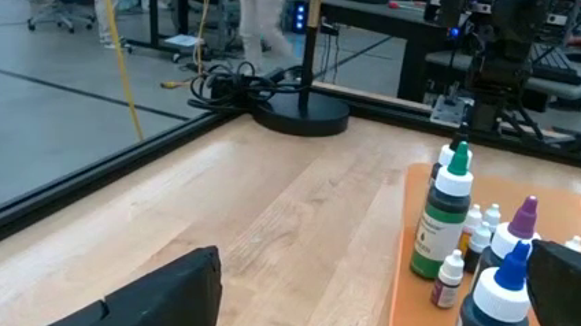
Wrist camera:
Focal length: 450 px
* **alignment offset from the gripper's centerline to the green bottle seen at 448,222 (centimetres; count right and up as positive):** [8.4, -10.0]
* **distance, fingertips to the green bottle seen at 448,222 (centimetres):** 26.0
